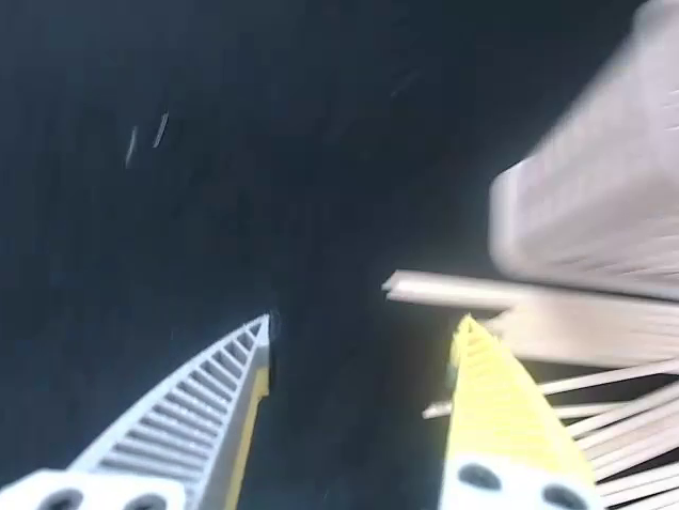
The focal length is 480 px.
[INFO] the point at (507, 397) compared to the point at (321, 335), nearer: the point at (507, 397)
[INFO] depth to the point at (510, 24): 0.30 m
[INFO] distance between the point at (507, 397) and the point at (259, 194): 0.21 m
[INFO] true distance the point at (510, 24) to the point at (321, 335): 0.22 m
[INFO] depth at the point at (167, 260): 0.27 m
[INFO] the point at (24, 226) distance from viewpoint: 0.28 m
